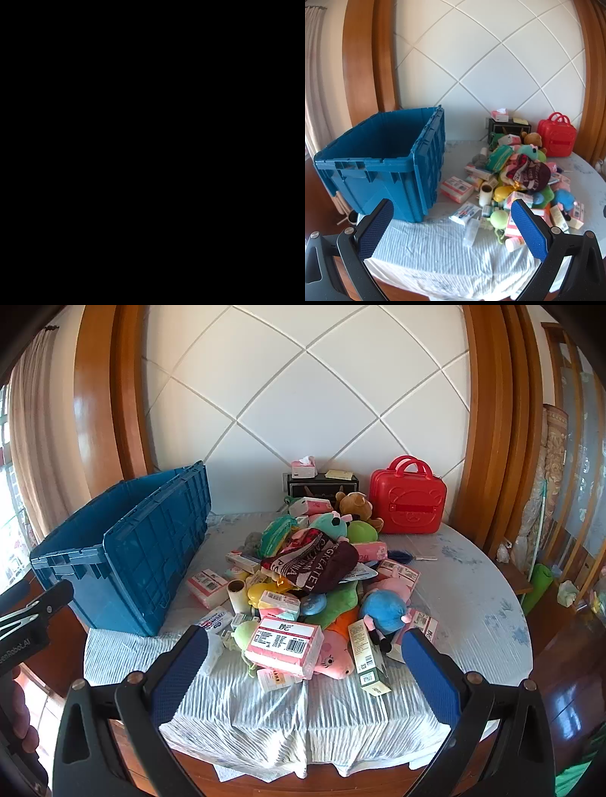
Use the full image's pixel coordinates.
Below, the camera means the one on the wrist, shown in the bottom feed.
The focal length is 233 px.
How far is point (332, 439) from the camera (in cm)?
87.6
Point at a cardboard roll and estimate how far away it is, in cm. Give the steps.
Location: (237, 595)
Edge pixels: (235, 579), (242, 614)
Apparent span = √((242 − 235)² + (614 − 579)²) = 36 px
Real span ≈ 8.4 cm
Depth = focal length × real span / apparent span = 233 × 8.4 / 36 = 54.4 cm
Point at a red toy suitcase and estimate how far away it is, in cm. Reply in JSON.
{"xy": [407, 502], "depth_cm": 76.5}
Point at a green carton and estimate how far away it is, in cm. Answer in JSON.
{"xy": [370, 659], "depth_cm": 37.3}
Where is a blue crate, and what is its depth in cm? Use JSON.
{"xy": [125, 551], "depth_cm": 34.1}
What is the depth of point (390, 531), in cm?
84.1
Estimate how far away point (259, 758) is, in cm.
41.8
